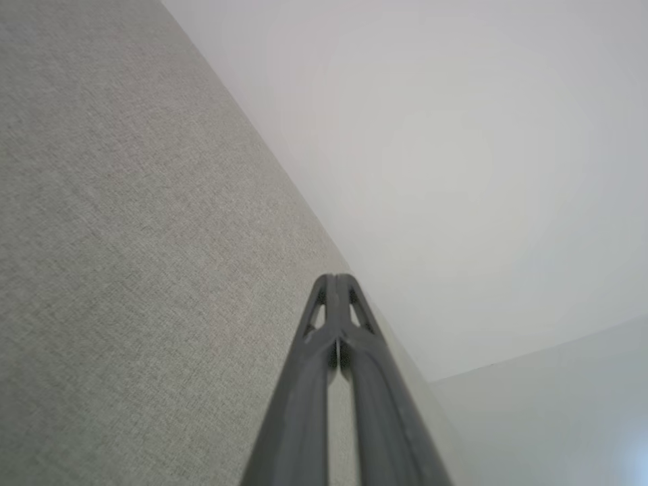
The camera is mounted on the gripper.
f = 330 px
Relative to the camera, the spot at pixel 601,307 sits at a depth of 0.677 metres.
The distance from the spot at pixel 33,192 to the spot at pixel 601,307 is 0.912 metres.
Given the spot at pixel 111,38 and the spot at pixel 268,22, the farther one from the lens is the spot at pixel 268,22.
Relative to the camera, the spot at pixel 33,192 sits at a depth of 0.169 metres.
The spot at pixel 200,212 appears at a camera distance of 0.261 metres.
